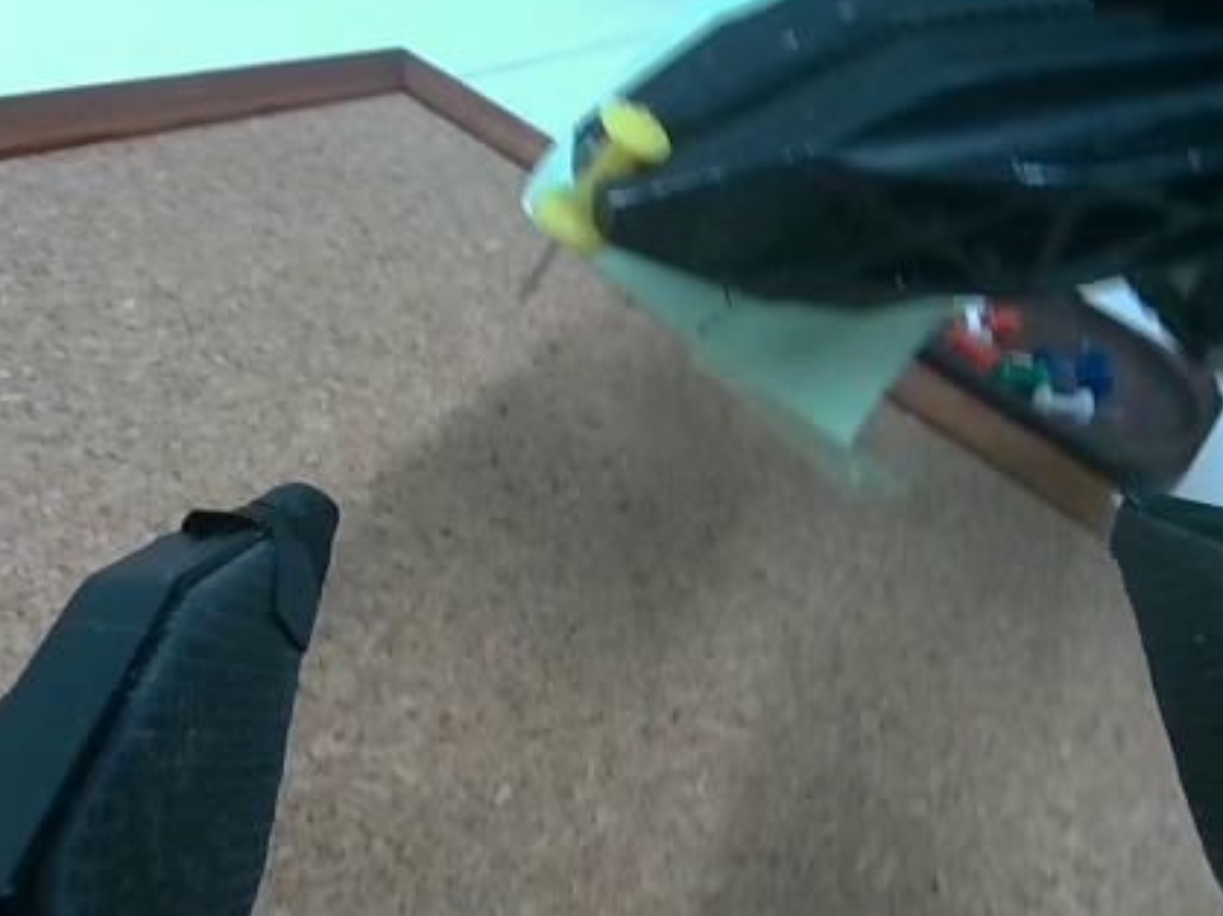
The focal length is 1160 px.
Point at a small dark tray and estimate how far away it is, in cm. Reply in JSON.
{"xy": [1148, 425], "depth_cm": 28.5}
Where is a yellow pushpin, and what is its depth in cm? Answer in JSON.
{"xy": [636, 144], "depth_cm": 10.5}
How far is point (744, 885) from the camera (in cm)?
13.9
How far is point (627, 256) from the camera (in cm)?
11.2
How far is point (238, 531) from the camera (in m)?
0.092
